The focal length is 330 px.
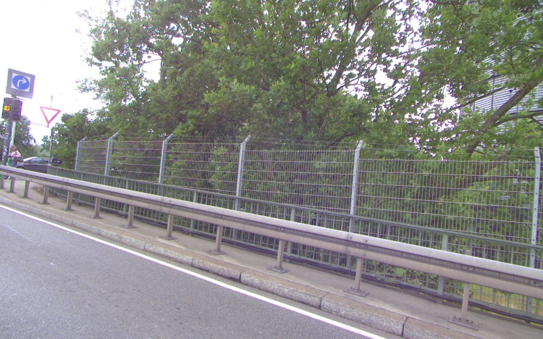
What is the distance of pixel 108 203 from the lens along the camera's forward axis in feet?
30.6

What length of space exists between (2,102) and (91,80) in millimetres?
6913

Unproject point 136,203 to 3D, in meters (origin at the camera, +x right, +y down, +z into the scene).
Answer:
(-2.93, 0.72, 7.25)

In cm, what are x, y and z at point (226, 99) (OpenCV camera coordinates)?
(-121, -182, 908)

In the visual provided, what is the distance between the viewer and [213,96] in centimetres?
846

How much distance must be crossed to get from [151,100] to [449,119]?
10870 millimetres

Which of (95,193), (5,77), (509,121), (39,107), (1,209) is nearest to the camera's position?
(509,121)

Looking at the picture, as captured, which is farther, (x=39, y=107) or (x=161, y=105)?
(x=39, y=107)

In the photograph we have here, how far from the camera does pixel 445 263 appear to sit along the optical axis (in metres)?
4.03

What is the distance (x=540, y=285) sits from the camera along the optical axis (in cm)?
356

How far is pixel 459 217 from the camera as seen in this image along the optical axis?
4.86 meters

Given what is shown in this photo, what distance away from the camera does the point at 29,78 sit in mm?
14332

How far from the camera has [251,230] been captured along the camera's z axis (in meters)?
5.52

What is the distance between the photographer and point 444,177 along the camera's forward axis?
6142mm

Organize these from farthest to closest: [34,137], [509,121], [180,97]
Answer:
[34,137], [180,97], [509,121]

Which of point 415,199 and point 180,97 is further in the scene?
point 180,97

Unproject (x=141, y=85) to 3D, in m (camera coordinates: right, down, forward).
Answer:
(-5.00, -3.10, 13.01)

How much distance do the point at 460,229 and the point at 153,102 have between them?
12.0 m

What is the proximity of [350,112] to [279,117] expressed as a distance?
6.45 feet

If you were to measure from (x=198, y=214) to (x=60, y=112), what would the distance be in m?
12.4

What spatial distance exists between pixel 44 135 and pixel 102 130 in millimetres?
40774

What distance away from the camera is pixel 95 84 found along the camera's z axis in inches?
743

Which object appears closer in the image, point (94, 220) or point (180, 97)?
point (94, 220)
